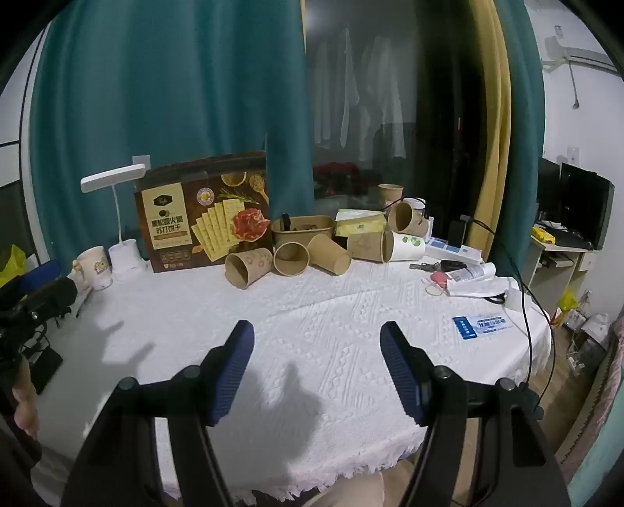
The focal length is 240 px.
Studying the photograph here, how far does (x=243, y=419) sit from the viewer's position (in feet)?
0.722

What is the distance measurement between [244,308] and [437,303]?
0.350 meters

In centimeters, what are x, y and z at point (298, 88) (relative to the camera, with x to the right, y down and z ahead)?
(-4.2, -41.7, 46.9)

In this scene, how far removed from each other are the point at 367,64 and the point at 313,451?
162.4 cm

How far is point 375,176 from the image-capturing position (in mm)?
1350

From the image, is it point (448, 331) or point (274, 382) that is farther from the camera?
point (448, 331)

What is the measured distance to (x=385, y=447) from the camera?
0.191 metres

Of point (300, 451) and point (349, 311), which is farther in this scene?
point (349, 311)

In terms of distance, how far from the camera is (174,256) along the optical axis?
0.518m

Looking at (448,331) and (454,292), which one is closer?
(448,331)

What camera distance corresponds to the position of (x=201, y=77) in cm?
43.4

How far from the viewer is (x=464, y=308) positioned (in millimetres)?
370

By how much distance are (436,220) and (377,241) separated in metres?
0.782

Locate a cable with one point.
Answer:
(496, 300)

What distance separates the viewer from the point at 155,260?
0.509 metres

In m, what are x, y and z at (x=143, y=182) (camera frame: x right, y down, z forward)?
(-0.397, -0.181, 0.425)

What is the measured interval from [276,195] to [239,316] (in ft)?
1.198

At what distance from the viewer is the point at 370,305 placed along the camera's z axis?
0.406 metres
